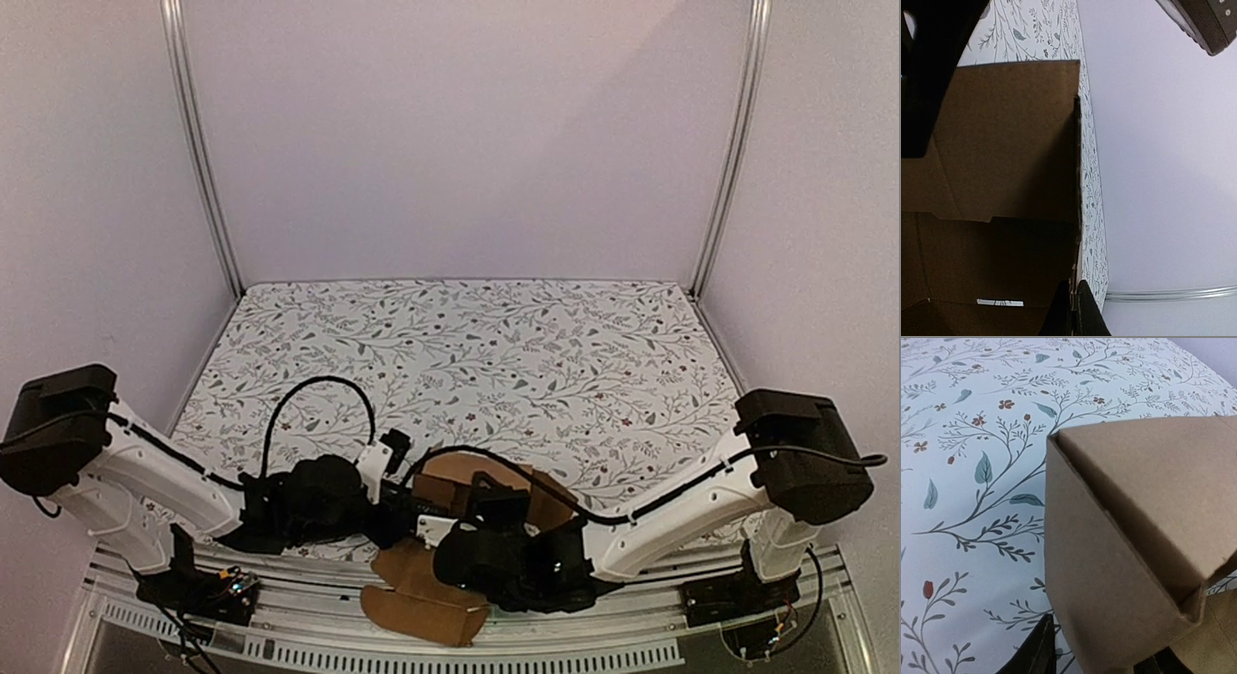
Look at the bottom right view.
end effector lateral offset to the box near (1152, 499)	right 13mm
